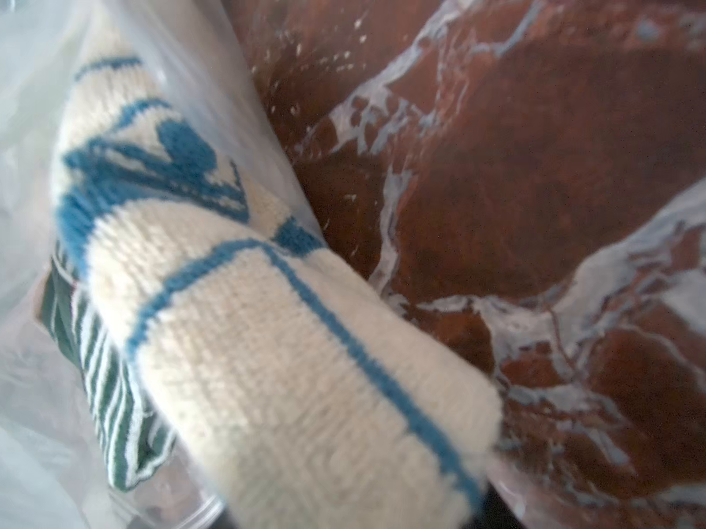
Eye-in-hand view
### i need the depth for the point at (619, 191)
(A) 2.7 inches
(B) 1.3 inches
(A) 2.7 inches

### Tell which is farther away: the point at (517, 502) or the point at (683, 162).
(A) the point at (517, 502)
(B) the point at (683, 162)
(A) the point at (517, 502)

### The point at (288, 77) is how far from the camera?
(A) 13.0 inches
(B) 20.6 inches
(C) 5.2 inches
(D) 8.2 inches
(C) 5.2 inches

